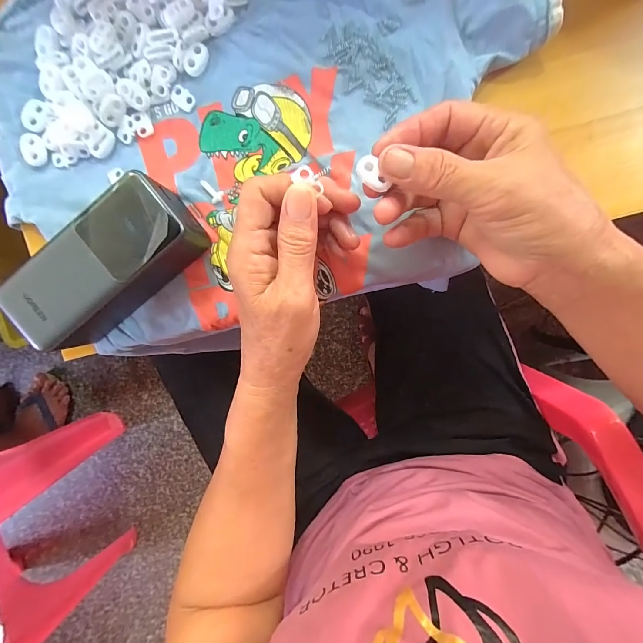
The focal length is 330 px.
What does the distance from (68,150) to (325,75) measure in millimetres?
201

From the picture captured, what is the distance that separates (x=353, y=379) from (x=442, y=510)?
1.717ft

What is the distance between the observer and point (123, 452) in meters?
0.838

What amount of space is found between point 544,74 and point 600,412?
1.003 feet

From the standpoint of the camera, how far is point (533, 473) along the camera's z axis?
35.3 cm

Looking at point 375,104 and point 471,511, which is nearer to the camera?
point 375,104

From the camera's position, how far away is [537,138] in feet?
0.568

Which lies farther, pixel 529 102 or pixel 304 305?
pixel 529 102

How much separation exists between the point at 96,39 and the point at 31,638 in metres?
0.954

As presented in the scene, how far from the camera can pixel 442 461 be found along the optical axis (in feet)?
1.158

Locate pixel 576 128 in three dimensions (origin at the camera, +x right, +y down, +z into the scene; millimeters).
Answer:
(188, -143, 243)

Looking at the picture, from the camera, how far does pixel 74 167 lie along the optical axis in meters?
0.255

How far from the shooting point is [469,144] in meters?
0.188

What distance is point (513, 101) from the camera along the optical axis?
242 millimetres

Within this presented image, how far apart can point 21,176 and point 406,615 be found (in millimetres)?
398

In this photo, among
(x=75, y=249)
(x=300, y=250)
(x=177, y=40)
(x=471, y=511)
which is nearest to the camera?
(x=300, y=250)

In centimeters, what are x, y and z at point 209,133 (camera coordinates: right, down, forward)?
(-8.5, -14.3, 25.1)

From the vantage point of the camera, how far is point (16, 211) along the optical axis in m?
0.254

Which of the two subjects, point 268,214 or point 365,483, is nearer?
point 268,214

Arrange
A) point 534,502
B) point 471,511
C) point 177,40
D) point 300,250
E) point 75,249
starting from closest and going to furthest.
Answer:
1. point 300,250
2. point 75,249
3. point 177,40
4. point 471,511
5. point 534,502

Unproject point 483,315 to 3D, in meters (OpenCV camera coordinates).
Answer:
(0.184, -0.007, 0.374)

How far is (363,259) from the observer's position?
252mm

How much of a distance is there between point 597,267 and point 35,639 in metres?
1.029
